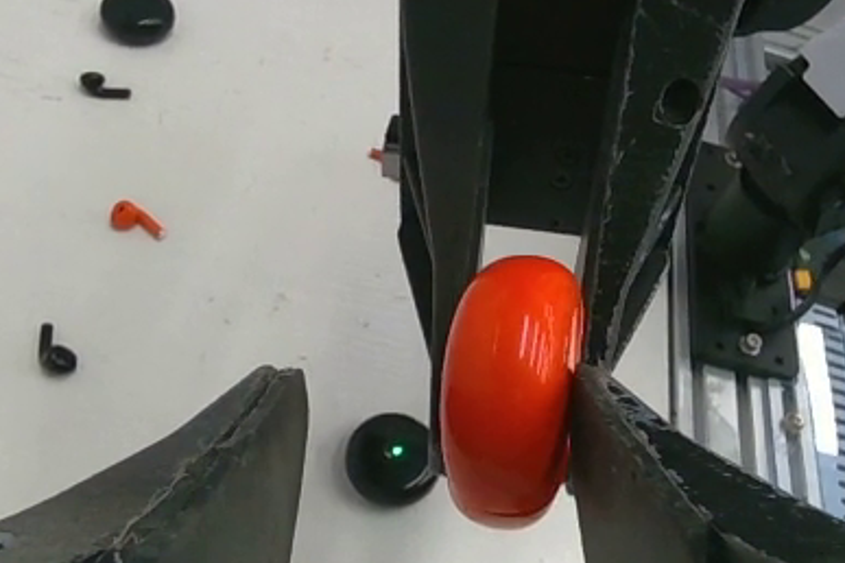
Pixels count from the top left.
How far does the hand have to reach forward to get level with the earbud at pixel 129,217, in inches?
10.3 inches or so.
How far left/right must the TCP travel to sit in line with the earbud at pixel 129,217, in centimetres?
Maybe 17.9 centimetres left.
